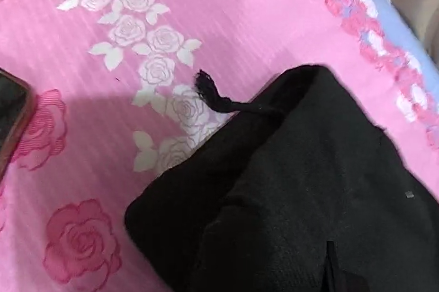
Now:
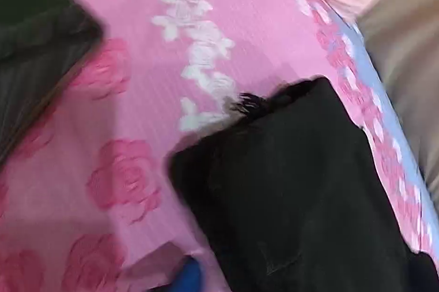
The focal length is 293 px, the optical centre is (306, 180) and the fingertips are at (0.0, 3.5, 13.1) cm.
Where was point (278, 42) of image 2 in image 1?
[271, 24]
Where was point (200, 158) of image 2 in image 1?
[165, 203]
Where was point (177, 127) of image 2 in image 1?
[131, 170]
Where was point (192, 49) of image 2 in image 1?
[143, 68]
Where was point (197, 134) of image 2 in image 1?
[156, 171]
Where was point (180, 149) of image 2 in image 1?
[137, 194]
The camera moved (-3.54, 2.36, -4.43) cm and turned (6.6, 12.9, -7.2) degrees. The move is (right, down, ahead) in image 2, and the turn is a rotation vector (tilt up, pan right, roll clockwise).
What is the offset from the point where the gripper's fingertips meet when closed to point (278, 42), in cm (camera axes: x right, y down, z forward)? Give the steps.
Match in image 1: (271, 24)
Lens distortion: noticeable, but triangulation still works here
With the camera's turn undone = (271, 24) rotated by (-6.6, -12.9, 7.2) degrees = (223, 52)
Disparity in x = 223 - 278 = -55 px
Pixels from centre = 223 - 306 = -83 px
Depth = (focal length * move right - pixels from centre * move ahead) / disparity = (293 * (-3.54) - (-83) * (-4.43)) / (-55) = (-1037.22 - 367.69) / (-55) = -1404.91 / (-55) = 25.5 cm
Right of the camera ~ -2.6 cm
Down from the camera ~ -13.0 cm
Offset = (right, down, depth) - fingertips = (-2.6, -13.0, 25.5) - (0.0, 3.5, 13.1) = (-2.6, -16.5, 12.4) cm
Between the fingers? no
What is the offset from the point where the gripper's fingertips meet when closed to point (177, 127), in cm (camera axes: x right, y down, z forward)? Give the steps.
Match in image 1: (131, 170)
Lens distortion: too large to triangulate
Depth by eye ~ 13.8 cm
Right of the camera ~ -6.6 cm
Down from the camera ~ -2.7 cm
Offset = (right, down, depth) - fingertips = (-6.6, -2.7, 13.8) - (0.0, 3.5, 13.1) = (-6.6, -6.2, 0.7) cm
Between the fingers? no
